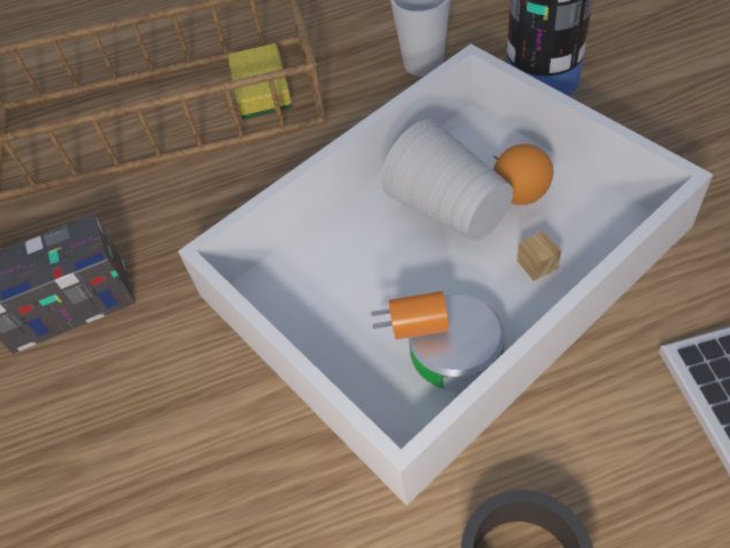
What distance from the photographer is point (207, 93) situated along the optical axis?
0.796 meters

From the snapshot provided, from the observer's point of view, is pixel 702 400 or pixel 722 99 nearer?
pixel 702 400

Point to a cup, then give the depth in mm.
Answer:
[445,180], 690 mm

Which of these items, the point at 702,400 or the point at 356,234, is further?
the point at 356,234

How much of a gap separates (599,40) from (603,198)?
266 millimetres

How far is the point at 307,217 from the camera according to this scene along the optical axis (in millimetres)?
768

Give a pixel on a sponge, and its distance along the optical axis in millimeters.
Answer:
(258, 94), 874 millimeters

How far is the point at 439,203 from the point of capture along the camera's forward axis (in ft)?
2.287

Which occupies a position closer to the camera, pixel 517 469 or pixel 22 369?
pixel 517 469

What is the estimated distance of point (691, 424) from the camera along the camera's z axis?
0.608 m

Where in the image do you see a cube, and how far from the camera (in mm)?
(538, 256), 687 mm

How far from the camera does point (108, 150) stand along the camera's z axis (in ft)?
2.720

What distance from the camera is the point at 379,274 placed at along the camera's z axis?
2.393 feet

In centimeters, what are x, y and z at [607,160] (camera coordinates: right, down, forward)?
(24.8, -11.6, 74.3)

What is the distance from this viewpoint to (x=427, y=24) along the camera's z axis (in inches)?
32.88

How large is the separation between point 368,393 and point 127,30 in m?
0.680

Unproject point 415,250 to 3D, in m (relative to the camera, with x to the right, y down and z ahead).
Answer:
(0.052, -0.024, 0.742)

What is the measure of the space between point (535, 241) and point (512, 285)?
0.048m

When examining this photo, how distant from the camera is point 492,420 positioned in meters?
0.625

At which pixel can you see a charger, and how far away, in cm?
(415,315), 61.6 cm

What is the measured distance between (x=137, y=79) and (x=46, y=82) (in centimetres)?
13.3
